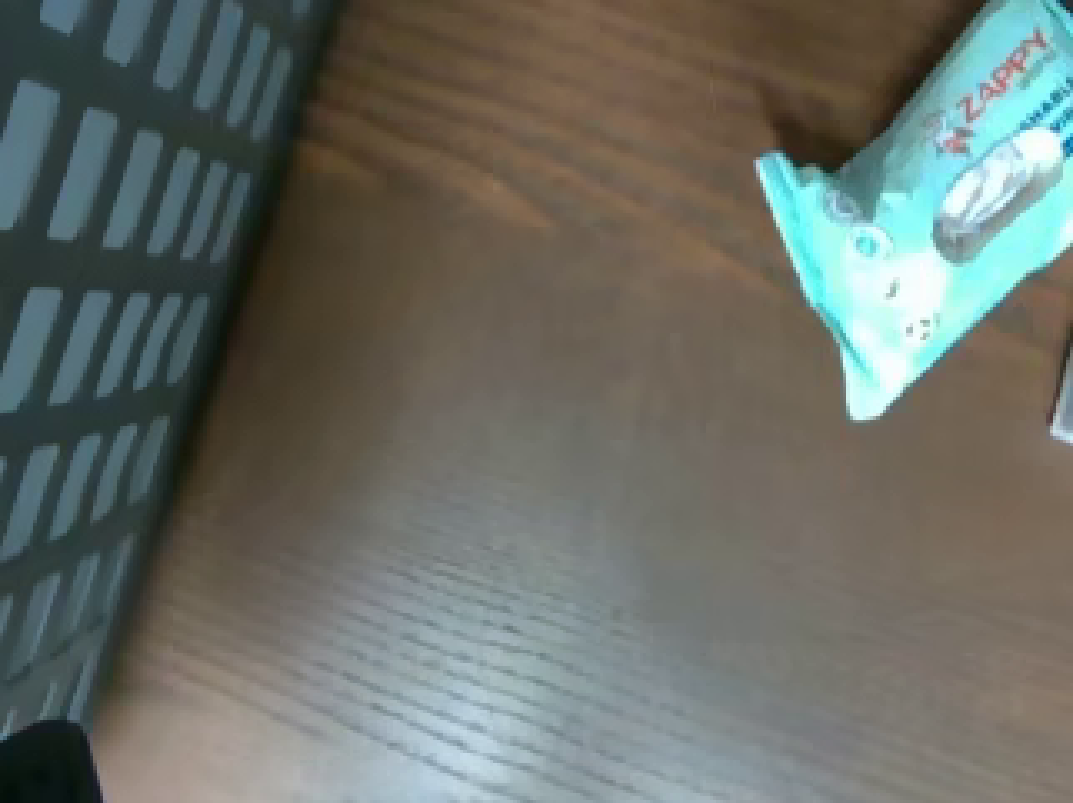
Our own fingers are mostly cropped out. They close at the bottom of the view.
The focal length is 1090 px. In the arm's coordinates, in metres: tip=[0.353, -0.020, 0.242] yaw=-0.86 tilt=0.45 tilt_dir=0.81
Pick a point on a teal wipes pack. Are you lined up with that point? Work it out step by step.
Teal wipes pack: at (1018, 151)
Spot straight below the gripper: (642, 500)
Gap right in the picture ≈ 0.103 m
Gap up in the picture ≈ 0.101 m
Picture right, in the arm's axes = (cos(yaw), sin(yaw)) = (cos(-0.86), sin(-0.86)) = (0.652, -0.758)
Picture up, in the arm's axes = (-sin(yaw), cos(yaw)) = (0.758, 0.652)
Move = gap right × picture right + gap up × picture up = 0.103 × (0.652, -0.758) + 0.101 × (0.758, 0.652) = (0.144, -0.012) m
Target = tip + move = (0.353, -0.020) + (0.144, -0.012) = (0.497, -0.032) m
Length of the move = √(0.144² + (-0.012)²) = 0.144 m
Lined up (within 0.02 m)? 0.144 ≥ 0.02, so no
